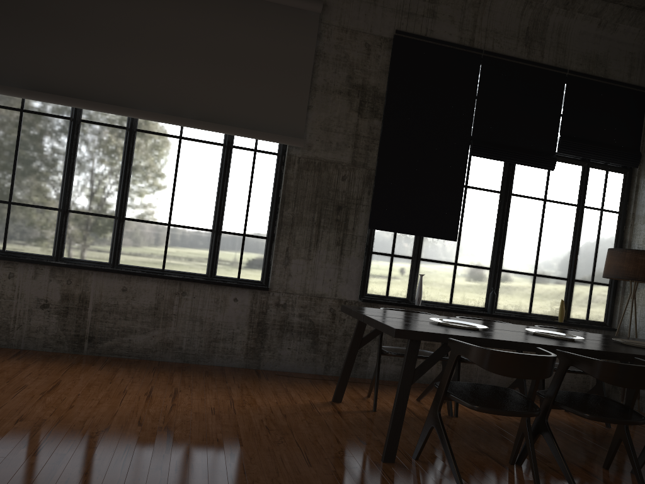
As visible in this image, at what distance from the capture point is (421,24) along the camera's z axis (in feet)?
23.2

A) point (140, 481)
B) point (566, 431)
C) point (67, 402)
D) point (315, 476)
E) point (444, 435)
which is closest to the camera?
point (140, 481)

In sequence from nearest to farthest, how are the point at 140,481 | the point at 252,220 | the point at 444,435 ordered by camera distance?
the point at 140,481 → the point at 444,435 → the point at 252,220

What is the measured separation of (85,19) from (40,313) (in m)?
3.30

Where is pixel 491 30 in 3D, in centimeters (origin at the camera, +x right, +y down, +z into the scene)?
(221, -300, 730)

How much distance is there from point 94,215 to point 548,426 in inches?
203

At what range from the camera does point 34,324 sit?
6.22 metres

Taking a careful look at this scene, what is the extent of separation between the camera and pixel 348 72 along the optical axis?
690 cm

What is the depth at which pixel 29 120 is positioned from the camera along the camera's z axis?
20.5 ft

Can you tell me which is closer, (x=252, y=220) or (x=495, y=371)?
(x=495, y=371)

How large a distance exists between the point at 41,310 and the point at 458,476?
4810mm

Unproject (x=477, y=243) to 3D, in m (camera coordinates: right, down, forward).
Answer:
(2.07, -0.22, 7.47)

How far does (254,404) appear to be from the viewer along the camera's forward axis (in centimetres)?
523

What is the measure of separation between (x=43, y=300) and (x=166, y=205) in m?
1.72

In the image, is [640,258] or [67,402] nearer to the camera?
[67,402]

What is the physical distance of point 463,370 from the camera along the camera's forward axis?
7373mm

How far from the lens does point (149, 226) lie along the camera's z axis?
258 inches

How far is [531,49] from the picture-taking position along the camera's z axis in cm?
743

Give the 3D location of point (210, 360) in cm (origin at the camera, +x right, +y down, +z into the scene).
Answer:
(-133, 119, 665)

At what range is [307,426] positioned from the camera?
15.6ft

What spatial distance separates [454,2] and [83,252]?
553 centimetres

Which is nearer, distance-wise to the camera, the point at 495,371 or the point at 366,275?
the point at 495,371

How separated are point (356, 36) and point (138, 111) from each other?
2.79 m
